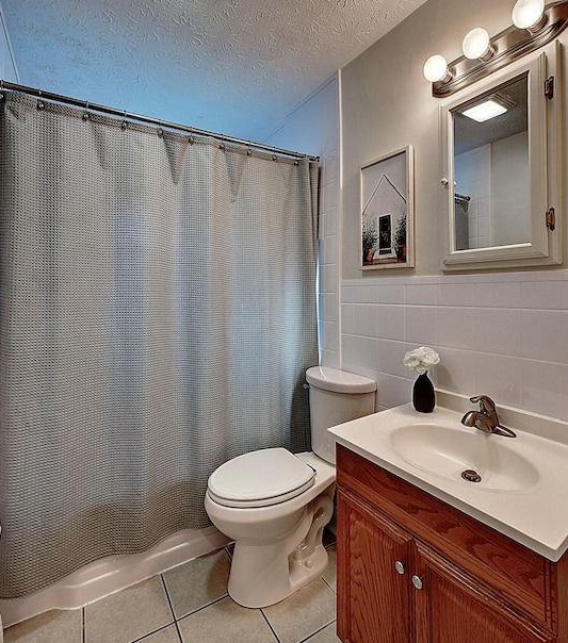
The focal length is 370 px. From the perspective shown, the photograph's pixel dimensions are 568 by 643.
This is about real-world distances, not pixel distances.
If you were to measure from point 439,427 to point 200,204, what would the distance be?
132cm

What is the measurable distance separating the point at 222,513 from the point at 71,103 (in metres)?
1.61

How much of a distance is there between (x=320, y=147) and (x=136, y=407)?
1535 millimetres

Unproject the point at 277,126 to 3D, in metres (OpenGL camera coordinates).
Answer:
(-0.03, 1.17, -2.28)

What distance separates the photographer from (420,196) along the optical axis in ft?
4.55

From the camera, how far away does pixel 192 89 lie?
6.23 feet

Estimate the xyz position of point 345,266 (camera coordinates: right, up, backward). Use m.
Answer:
(0.30, 0.26, -1.76)

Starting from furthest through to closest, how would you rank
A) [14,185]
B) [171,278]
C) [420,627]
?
[171,278]
[14,185]
[420,627]

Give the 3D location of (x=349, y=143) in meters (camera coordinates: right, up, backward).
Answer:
(0.30, 0.82, -1.74)

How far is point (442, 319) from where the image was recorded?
130 centimetres

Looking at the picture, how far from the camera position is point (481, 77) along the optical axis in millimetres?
1174

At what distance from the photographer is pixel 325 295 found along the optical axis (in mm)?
1907

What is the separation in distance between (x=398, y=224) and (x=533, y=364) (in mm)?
714

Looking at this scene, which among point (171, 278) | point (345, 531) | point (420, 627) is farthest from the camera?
point (171, 278)

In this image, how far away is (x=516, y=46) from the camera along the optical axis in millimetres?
1089

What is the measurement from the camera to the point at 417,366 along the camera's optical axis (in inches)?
49.8

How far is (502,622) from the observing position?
663 millimetres

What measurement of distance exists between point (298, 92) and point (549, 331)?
1.65 metres

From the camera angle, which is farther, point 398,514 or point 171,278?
point 171,278

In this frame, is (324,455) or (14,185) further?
(324,455)

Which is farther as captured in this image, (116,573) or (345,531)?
(116,573)

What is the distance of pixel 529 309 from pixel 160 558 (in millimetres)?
1753

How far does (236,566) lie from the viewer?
1.42m
